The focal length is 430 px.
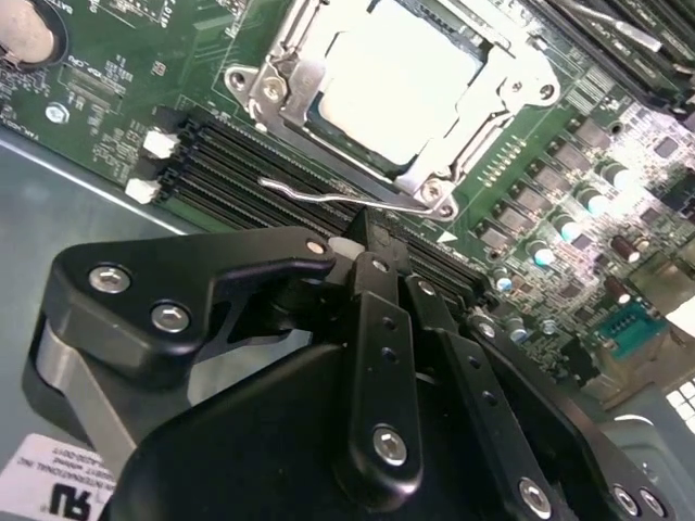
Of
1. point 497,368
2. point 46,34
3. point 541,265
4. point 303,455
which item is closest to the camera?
point 303,455

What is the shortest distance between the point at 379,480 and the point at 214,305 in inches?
1.91

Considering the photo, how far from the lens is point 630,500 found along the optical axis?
0.266 ft

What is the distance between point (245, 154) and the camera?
0.165 metres

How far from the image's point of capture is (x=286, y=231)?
11.4cm

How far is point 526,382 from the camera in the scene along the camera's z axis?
0.105 metres

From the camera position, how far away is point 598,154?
0.165 meters

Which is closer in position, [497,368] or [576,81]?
[497,368]

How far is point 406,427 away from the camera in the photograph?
70 millimetres

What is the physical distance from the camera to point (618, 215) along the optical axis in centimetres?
18.0

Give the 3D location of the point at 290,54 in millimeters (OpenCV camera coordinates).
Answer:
(-19, -68, 143)

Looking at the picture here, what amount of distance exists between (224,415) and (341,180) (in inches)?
4.81

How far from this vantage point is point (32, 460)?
0.094m

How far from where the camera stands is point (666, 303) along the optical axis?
17.3 cm

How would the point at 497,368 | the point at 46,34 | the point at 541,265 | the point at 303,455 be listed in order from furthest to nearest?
1. the point at 541,265
2. the point at 46,34
3. the point at 497,368
4. the point at 303,455

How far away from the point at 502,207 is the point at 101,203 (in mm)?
159

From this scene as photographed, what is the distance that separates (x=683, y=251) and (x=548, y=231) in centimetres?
5.9

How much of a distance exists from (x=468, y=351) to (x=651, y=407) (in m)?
0.141

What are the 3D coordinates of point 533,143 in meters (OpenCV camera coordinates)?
(0.072, -0.044, 0.164)

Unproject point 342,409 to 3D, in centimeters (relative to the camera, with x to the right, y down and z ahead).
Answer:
(-0.1, 2.5, 7.1)

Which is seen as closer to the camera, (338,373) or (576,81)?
(338,373)

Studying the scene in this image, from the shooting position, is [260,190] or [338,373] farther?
[260,190]

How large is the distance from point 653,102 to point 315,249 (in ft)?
0.431
